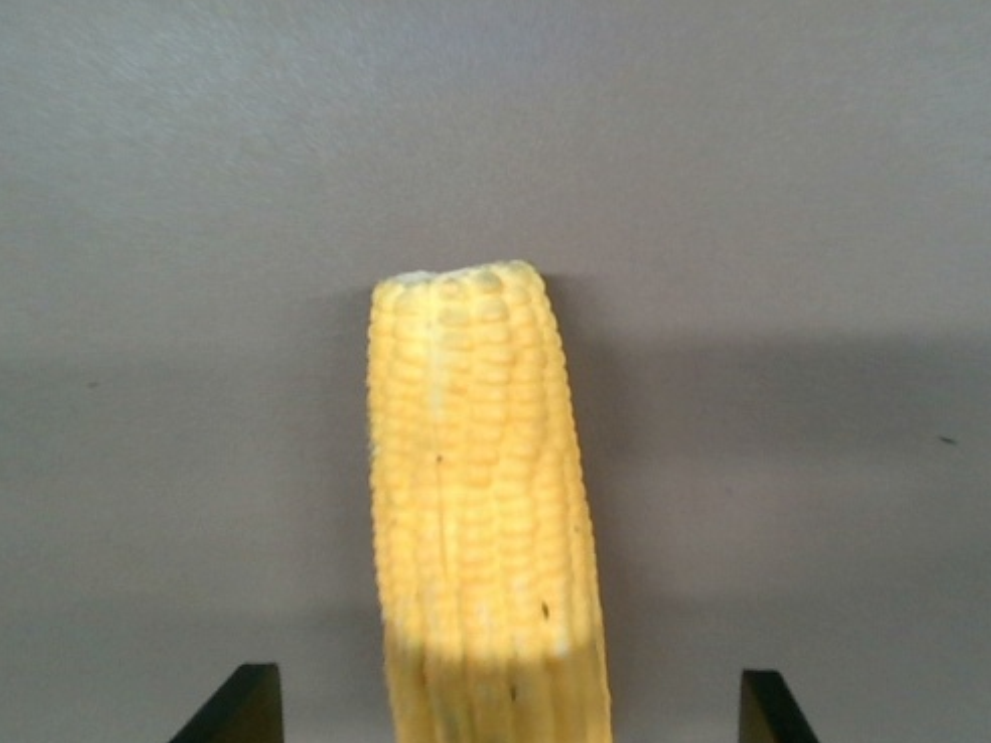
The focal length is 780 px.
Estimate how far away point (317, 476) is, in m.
0.194
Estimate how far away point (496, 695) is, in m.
0.160
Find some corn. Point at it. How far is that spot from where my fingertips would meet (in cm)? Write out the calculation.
Where the fingertips would meet: at (517, 687), depth ~ 16.4 cm
Corn: at (480, 520), depth ~ 15.3 cm
Ahead = object depth - fingertip depth = 15.3 - 16.4 = -1.1 cm
Right of the fingertips ~ -0.7 cm
Down from the fingertips ~ -3.7 cm
Straight-line distance = sqrt(ahead**2 + right**2 + down**2) = sqrt((-1.1)**2 + (-0.7)**2 + (-3.7)**2) = 3.9 cm
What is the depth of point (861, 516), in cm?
19.8
